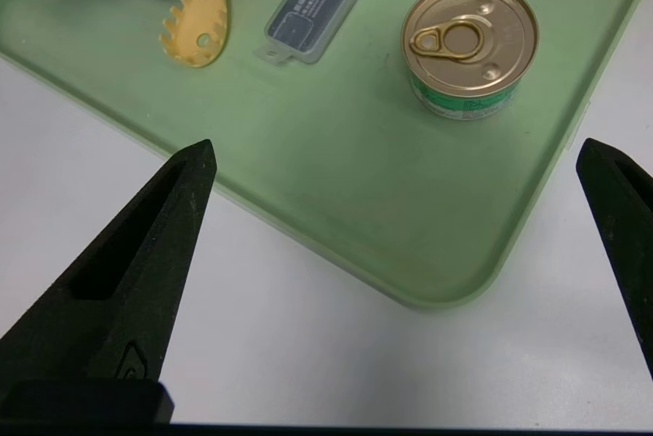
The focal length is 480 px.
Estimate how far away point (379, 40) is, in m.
0.281
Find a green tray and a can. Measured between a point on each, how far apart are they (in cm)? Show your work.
Green tray: at (400, 187), depth ≈ 25.7 cm
Can: at (471, 26), depth ≈ 23.7 cm
Difference in the image plane ≈ 8.8 cm
Depth difference = 25.7 - 23.7 = 2.0 cm
Total distance = √(difference in the image plane² + depth difference²) = √(8.8² + 2.0²) = 9.0 cm
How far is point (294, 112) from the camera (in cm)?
27.8
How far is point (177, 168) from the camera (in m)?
0.104
